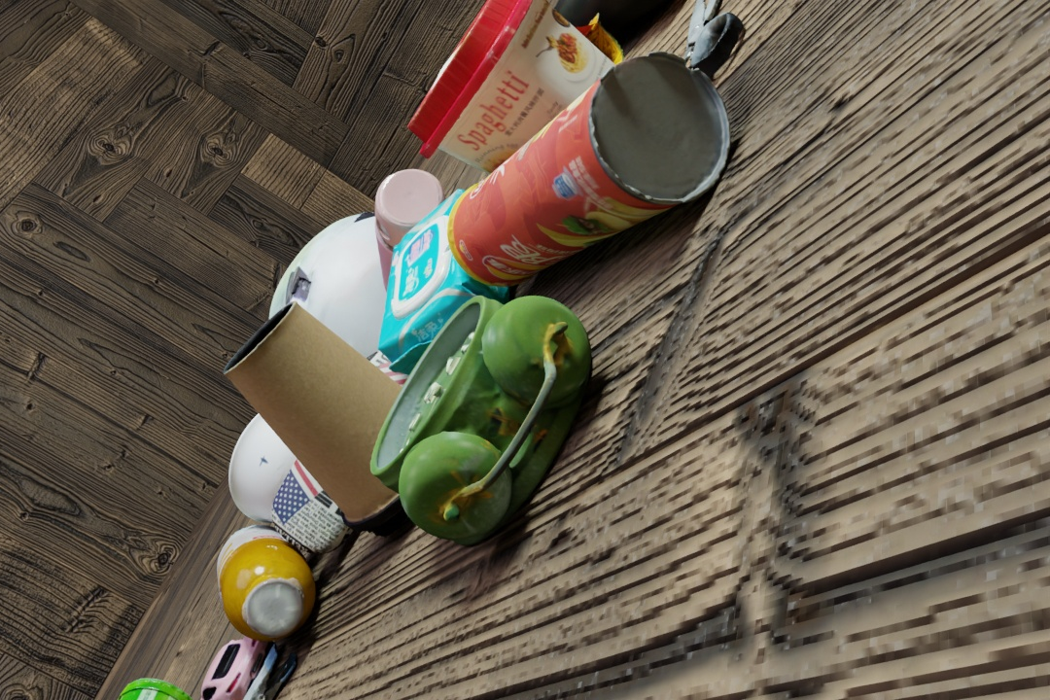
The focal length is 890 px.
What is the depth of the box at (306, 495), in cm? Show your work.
Edges: (406, 375), (287, 537)
Real size across the line of sight ≈ 14.8 cm
Size in the image = √((406 - 287)² + (537 - 375)²) = 201 px
Depth = focal length · real size / size in the image = 890 · 14.8 / 201 = 65.5 cm
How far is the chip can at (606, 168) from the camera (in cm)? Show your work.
Edges: (447, 235), (724, 105)
Real size across the line of sight ≈ 16.7 cm
Size in the image = √((724 - 447)² + (235 - 105)²) = 306 px
Depth = focal length · real size / size in the image = 890 · 16.7 / 306 = 48.6 cm
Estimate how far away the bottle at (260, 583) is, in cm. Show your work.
Edges: (265, 526), (265, 641)
Real size across the line of sight ≈ 8.5 cm
Size in the image = 641 - 526 = 115 px
Depth = focal length · real size / size in the image = 890 · 8.5 / 115 = 65.8 cm
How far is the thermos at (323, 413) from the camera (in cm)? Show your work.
Edges: (256, 332), (397, 499)
Real size across the line of sight ≈ 13.3 cm
Size in the image = √((397 - 256)² + (499 - 332)²) = 219 px
Depth = focal length · real size / size in the image = 890 · 13.3 / 219 = 54.1 cm
